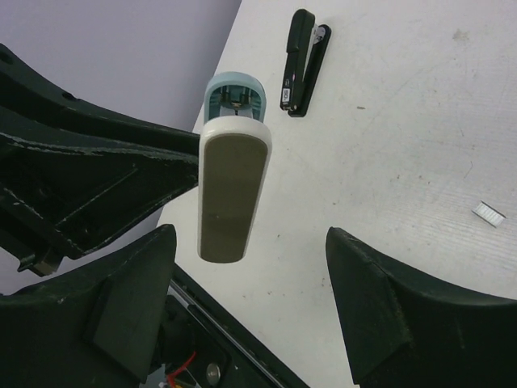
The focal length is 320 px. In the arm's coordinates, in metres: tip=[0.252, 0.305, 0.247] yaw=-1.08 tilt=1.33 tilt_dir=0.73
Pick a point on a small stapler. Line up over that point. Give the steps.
Small stapler: pixel (308, 40)
Spot straight below the gripper: (425, 275)
Error right in the image ≈ -0.090 m
Error up in the image ≈ 0.339 m
Image right, in the arm's axes = (cos(yaw), sin(yaw)) = (cos(-1.08), sin(-1.08)) = (0.471, -0.882)
Image up, in the arm's axes = (-sin(yaw), cos(yaw)) = (0.882, 0.471)
Move = error right × image right + error up × image up = -0.090 × (0.471, -0.882) + 0.339 × (0.882, 0.471) = (0.257, 0.239) m
Target = tip + move = (0.252, 0.305) + (0.257, 0.239) = (0.509, 0.544) m
Length of the move = √(0.257² + 0.239²) = 0.351 m
Lined up before moving (within 0.02 m)? 0.351 ≥ 0.02, so no
